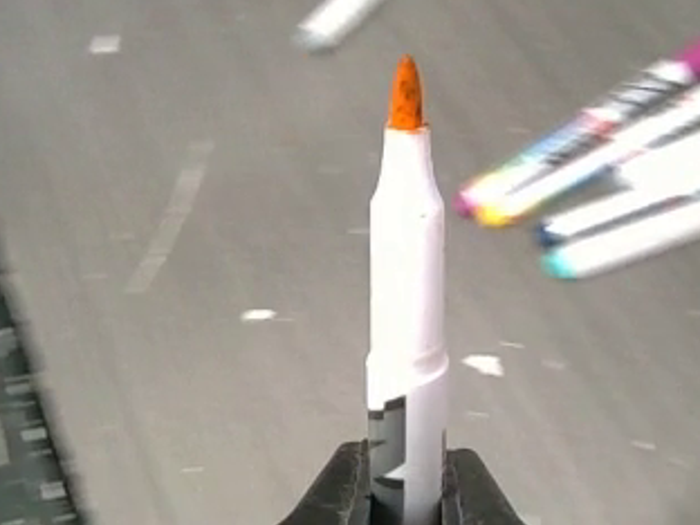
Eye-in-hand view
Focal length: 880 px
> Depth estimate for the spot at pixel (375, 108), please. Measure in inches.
~15.6 inches
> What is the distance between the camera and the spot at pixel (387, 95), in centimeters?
~39.6 centimeters
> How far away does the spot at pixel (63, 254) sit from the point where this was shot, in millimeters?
~455 millimeters
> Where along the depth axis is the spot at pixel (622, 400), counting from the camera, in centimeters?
~30.7 centimeters
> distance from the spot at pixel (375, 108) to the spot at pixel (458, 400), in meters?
~0.138 meters
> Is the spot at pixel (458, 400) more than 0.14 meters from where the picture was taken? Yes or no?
Yes
